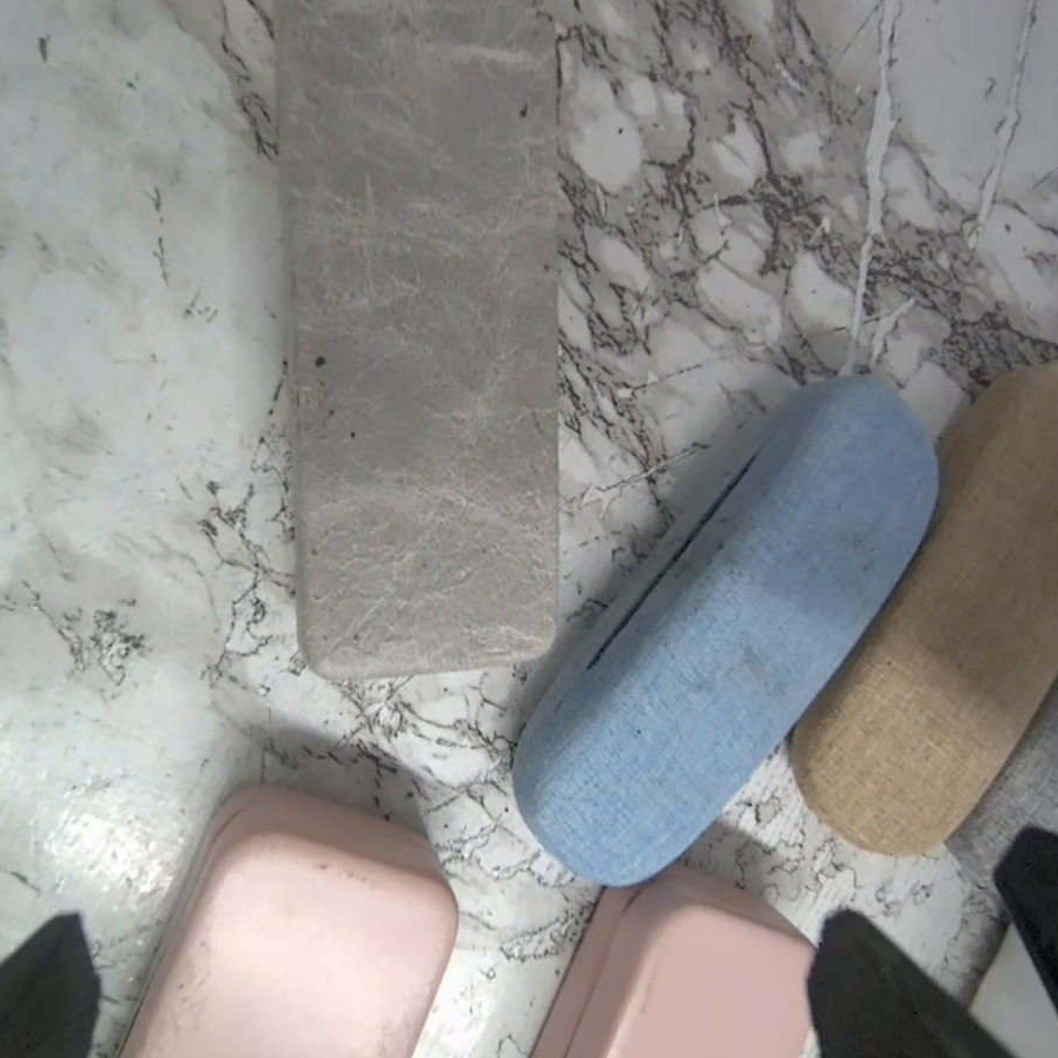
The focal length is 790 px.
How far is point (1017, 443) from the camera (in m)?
0.243
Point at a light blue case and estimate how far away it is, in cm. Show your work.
Position in the image: (699, 667)
Endpoints: (551, 851), (909, 410)
Apparent size = √((909 - 551)² + (851 - 410)²) = 568 px
Actual size ≈ 15.4 cm
Distance = focal length × actual size / apparent size = 790 × 15.4 / 568 = 21.4 cm
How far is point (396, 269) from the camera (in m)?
0.183
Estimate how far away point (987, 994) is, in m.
0.286
